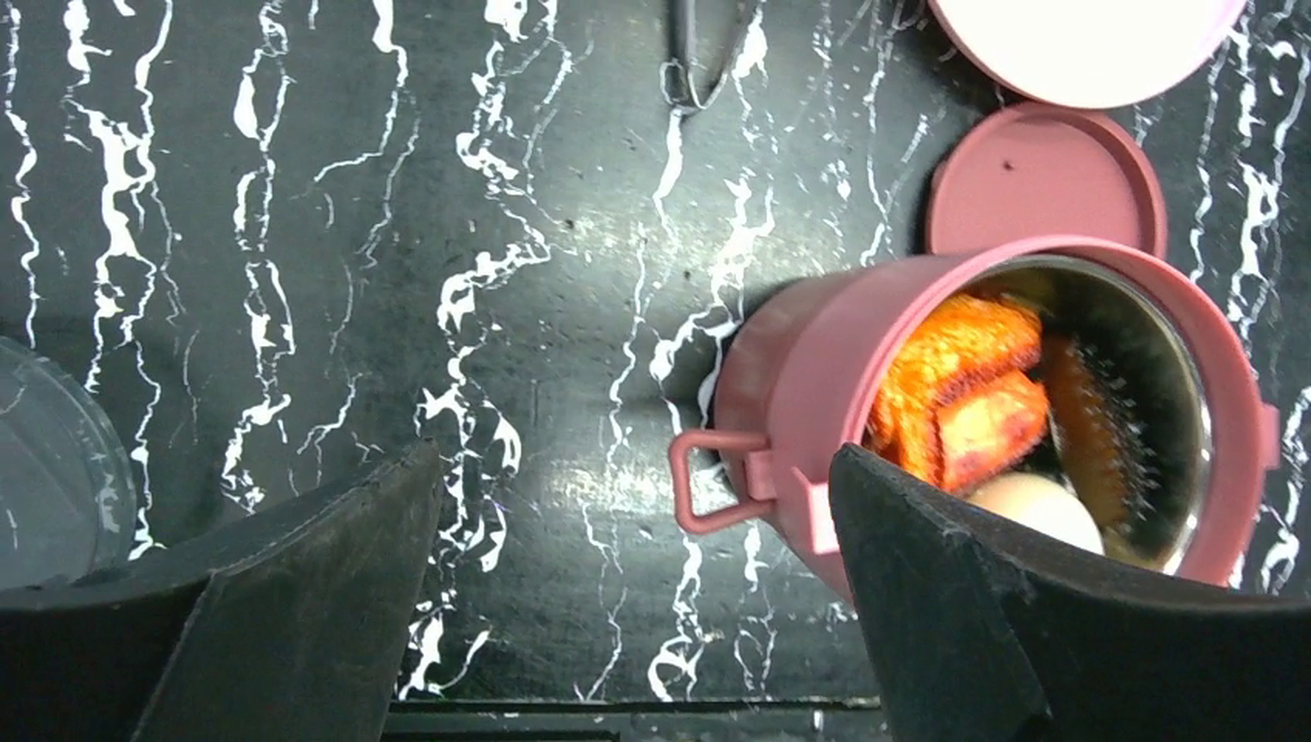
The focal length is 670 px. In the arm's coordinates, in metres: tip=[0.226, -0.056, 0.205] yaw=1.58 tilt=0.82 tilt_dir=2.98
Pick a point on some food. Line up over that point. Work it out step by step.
Food: pixel (957, 416)
Spot straight below the gripper: (571, 386)
Offset right in the image ≈ 0.127 m
Offset up in the image ≈ -0.002 m
Image right, in the arm's axes = (cos(yaw), sin(yaw)) = (cos(1.58), sin(1.58)) = (-0.009, 1.000)
Image up, in the arm's axes = (-sin(yaw), cos(yaw)) = (-1.000, -0.009)
Move = offset right · image right + offset up · image up = 0.127 · (-0.009, 1.000) + (-0.002) · (-1.000, -0.009) = (0.001, 0.127) m
Target = tip + move = (0.226, -0.056) + (0.001, 0.127) = (0.227, 0.071) m
Length of the move = √(0.001² + 0.127²) = 0.127 m
Lined up already (within 0.02 m)? 0.127 ≥ 0.02, so no
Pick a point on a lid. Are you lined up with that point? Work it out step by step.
Lid: pixel (1044, 173)
Spot straight below the gripper: (571, 386)
Offset right in the image ≈ 0.260 m
Offset up in the image ≈ 0.115 m
Image right, in the arm's axes = (cos(yaw), sin(yaw)) = (cos(1.58), sin(1.58)) = (-0.009, 1.000)
Image up, in the arm's axes = (-sin(yaw), cos(yaw)) = (-1.000, -0.009)
Move = offset right · image right + offset up · image up = 0.260 · (-0.009, 1.000) + 0.115 · (-1.000, -0.009) = (-0.117, 0.259) m
Target = tip + move = (0.226, -0.056) + (-0.117, 0.259) = (0.109, 0.203) m
Length of the move = √((-0.117)² + 0.259²) = 0.284 m
Lined up (within 0.02 m)? 0.284 ≥ 0.02, so no
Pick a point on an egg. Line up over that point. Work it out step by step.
Egg: pixel (1025, 498)
Spot straight below the gripper: (571, 386)
Offset right in the image ≈ 0.149 m
Offset up in the image ≈ -0.031 m
Image right, in the arm's axes = (cos(yaw), sin(yaw)) = (cos(1.58), sin(1.58)) = (-0.009, 1.000)
Image up, in the arm's axes = (-sin(yaw), cos(yaw)) = (-1.000, -0.009)
Move = offset right · image right + offset up · image up = 0.149 · (-0.009, 1.000) + (-0.031) · (-1.000, -0.009) = (0.030, 0.149) m
Target = tip + move = (0.226, -0.056) + (0.030, 0.149) = (0.256, 0.093) m
Length of the move = √(0.030² + 0.149²) = 0.152 m
Lined up already (within 0.02 m)? 0.152 ≥ 0.02, so no
